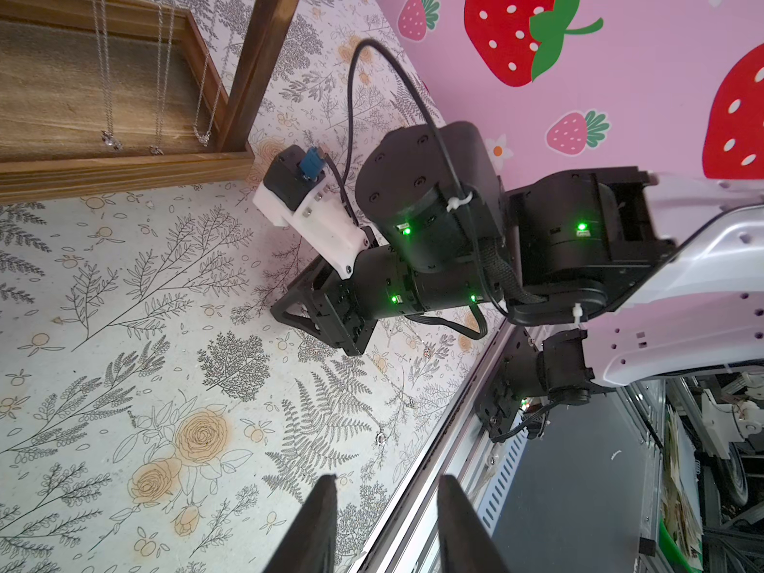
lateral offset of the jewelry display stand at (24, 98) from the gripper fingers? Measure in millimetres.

left 291

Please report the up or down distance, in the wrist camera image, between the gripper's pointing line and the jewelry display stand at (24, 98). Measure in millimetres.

up 107

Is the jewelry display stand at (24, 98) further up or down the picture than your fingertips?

up

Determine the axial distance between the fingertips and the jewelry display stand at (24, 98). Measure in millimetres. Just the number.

233

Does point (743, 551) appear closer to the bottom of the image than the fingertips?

yes

